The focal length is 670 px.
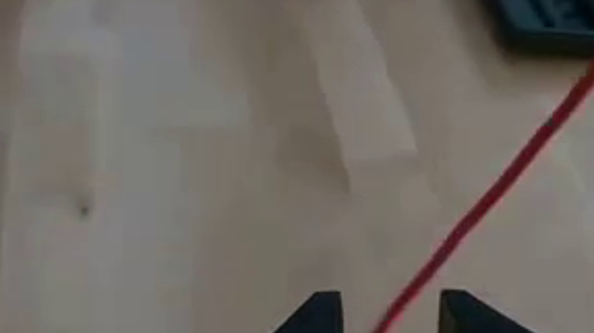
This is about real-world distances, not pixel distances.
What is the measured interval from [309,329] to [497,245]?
263mm

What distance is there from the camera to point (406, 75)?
41.1 cm

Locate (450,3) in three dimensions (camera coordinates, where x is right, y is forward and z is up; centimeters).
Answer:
(10.5, 46.2, 11.1)

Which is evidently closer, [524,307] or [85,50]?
[524,307]

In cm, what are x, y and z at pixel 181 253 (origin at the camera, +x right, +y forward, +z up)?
(-5.4, 31.8, -4.1)

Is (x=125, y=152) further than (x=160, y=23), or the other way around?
(x=160, y=23)

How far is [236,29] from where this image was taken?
16.91 inches

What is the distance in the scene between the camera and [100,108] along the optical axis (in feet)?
1.238

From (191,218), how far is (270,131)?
0.233ft

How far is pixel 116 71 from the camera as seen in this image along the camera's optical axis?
398mm

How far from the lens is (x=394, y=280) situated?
314 millimetres

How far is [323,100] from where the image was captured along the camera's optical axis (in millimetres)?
391

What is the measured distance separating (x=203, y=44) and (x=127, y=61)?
0.047m

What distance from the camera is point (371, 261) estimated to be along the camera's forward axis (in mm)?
320

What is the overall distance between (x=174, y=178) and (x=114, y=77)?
0.085 metres

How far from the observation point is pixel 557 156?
373mm

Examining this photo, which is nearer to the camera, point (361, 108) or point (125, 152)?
point (125, 152)
